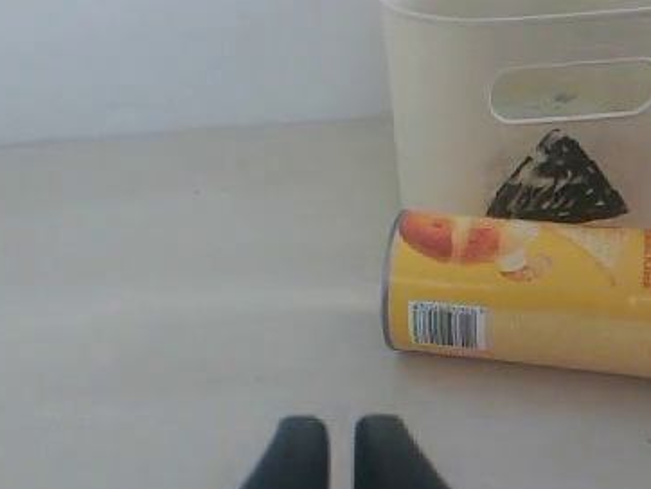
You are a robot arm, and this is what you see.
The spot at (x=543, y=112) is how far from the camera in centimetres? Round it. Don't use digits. sixty-three centimetres
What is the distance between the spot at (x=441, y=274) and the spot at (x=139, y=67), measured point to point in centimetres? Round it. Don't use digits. thirty-seven centimetres
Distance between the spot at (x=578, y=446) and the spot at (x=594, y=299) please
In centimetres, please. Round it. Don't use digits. seven centimetres
